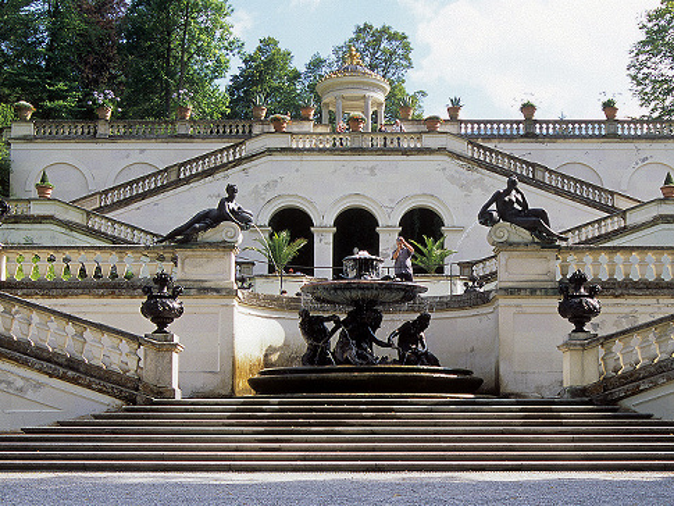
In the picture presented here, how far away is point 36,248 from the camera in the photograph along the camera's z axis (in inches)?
681

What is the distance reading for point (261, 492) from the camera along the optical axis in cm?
914

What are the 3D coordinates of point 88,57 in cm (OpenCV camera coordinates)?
(-1235, -970, 4897)

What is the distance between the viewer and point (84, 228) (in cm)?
2577

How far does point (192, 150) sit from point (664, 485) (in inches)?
1169

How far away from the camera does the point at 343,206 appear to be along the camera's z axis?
1208 inches

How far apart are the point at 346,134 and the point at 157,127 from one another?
994cm

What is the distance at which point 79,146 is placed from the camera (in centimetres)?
3741

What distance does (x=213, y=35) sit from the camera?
46033mm

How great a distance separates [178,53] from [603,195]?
937 inches

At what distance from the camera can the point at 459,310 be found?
1856cm

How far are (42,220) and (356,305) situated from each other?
1191 cm

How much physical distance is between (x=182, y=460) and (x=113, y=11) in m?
44.5

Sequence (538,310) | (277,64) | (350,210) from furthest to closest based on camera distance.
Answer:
(277,64)
(350,210)
(538,310)

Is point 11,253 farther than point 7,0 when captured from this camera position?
No

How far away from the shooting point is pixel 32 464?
11.2 m

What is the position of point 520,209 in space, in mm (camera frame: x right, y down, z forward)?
(3151, -752, 16685)

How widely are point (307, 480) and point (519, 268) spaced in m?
7.54

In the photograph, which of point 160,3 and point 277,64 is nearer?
point 160,3

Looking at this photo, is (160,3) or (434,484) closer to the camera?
(434,484)

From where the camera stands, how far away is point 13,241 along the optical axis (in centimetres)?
2558

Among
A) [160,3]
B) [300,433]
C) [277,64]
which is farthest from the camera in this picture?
[277,64]

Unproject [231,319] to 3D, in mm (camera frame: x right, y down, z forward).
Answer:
(-1774, 1111, 16506)
